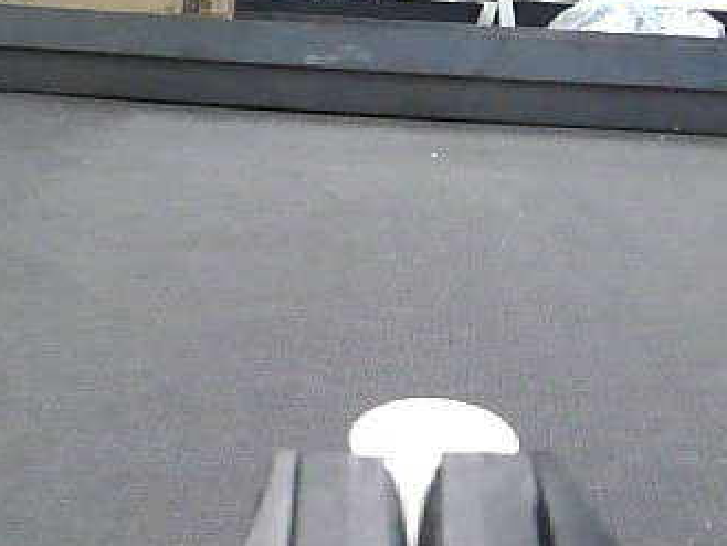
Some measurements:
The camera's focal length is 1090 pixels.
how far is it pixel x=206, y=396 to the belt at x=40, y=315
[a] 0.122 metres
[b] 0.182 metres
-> a
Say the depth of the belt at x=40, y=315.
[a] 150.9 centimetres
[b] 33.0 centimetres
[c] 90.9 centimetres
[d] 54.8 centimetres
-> d
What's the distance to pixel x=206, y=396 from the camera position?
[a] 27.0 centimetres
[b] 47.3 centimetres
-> b
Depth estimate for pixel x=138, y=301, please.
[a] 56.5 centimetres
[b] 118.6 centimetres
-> a
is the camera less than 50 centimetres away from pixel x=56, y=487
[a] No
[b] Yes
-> b
